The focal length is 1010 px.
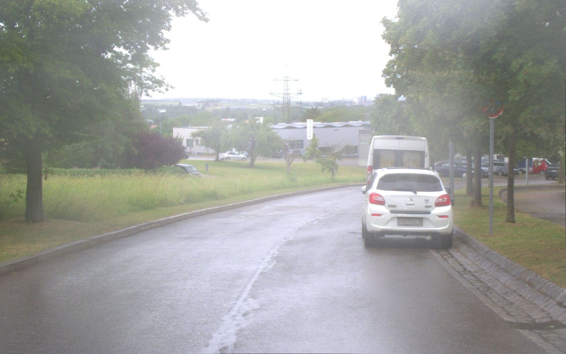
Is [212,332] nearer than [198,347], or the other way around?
[198,347]

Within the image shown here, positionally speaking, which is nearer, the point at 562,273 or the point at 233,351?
the point at 233,351

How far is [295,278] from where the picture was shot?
1380 cm

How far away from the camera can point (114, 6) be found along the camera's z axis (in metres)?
17.9

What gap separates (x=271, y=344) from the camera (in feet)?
28.6

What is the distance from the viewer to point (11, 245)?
1661cm

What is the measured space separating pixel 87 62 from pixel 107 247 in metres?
3.38

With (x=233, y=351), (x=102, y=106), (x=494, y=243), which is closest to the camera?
(x=233, y=351)

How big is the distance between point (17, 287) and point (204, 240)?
7979 millimetres

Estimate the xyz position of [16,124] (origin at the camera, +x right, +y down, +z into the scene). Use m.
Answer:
(-4.56, -0.84, 17.43)

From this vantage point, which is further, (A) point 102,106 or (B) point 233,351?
(A) point 102,106

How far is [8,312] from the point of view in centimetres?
1041

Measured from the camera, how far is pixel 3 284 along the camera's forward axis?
1270cm

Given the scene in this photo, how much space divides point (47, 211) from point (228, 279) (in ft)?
26.8

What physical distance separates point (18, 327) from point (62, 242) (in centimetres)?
866

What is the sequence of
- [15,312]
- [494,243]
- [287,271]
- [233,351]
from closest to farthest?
[233,351] < [15,312] < [287,271] < [494,243]

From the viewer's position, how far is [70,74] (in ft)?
56.8

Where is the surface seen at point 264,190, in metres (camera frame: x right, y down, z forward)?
(-0.73, 0.72, 43.55)

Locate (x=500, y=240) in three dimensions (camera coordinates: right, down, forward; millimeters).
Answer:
(3845, 1164, 17692)

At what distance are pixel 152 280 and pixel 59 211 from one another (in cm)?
989

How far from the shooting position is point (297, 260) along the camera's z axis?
16.4 m

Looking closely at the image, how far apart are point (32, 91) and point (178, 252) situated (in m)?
4.80

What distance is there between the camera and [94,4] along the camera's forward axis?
16.3 m
